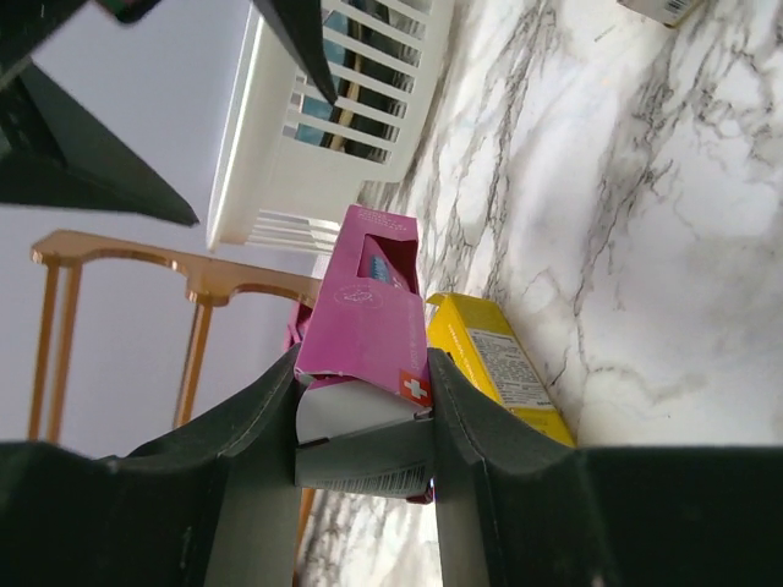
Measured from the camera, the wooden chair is 473 mm away.
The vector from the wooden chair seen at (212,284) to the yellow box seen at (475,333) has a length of 310 mm.
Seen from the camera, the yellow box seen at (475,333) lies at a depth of 262 mm.
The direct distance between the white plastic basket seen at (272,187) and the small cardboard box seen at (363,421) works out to 339 mm.
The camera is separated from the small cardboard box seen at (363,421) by 112 mm.
